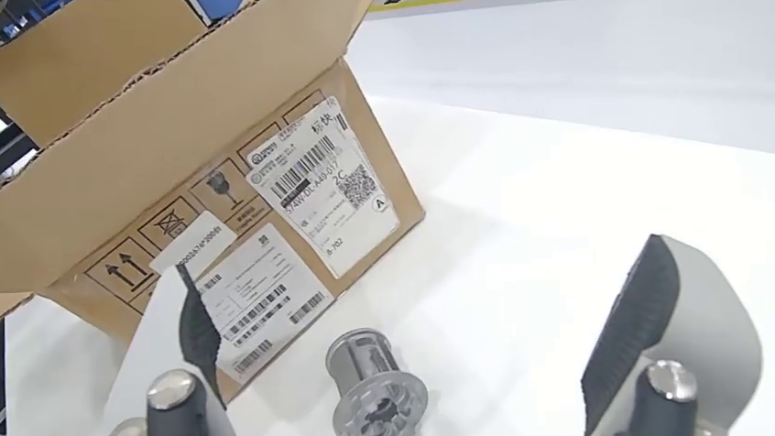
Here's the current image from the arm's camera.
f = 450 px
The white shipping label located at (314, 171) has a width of 0.07 metres.
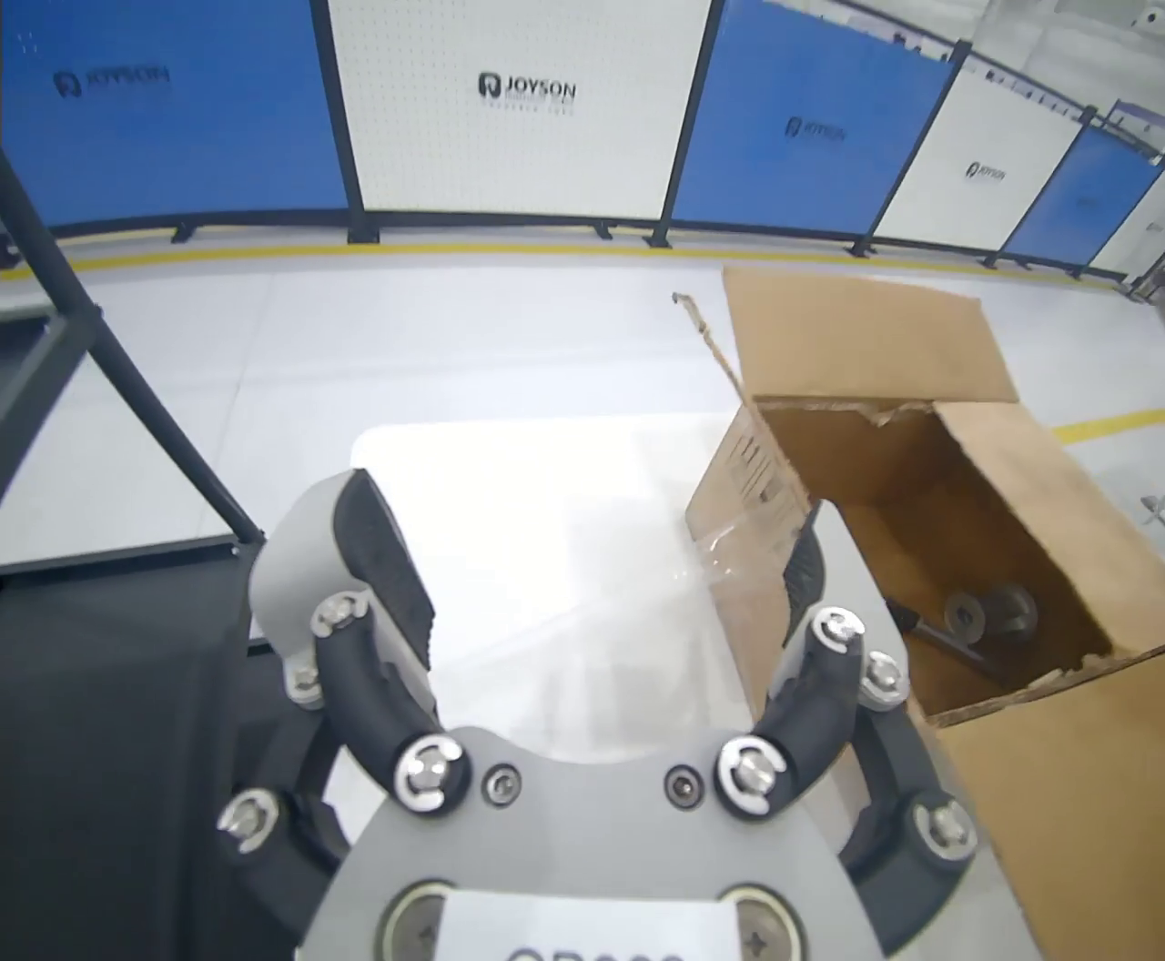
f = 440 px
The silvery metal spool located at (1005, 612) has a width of 0.04 metres.
